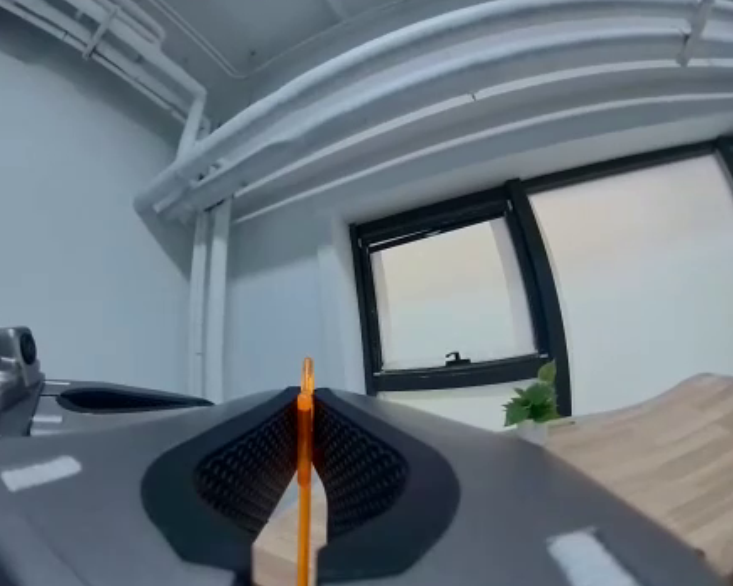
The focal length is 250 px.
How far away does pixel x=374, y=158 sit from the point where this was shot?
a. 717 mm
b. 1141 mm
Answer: b
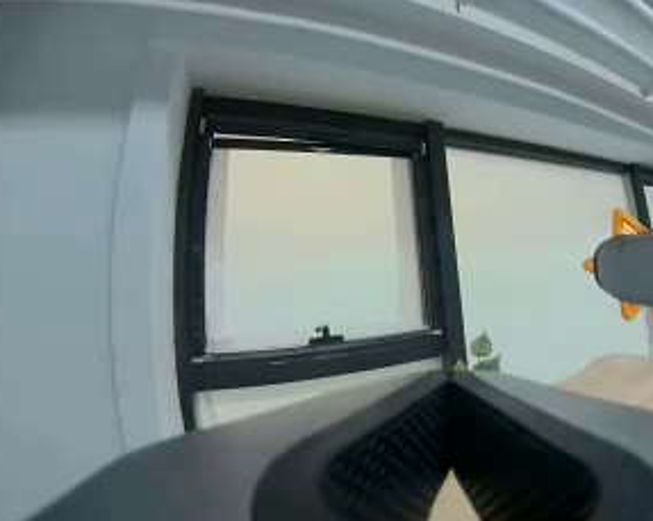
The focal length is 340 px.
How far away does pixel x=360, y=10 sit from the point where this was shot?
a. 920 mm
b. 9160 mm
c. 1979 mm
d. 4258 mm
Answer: a
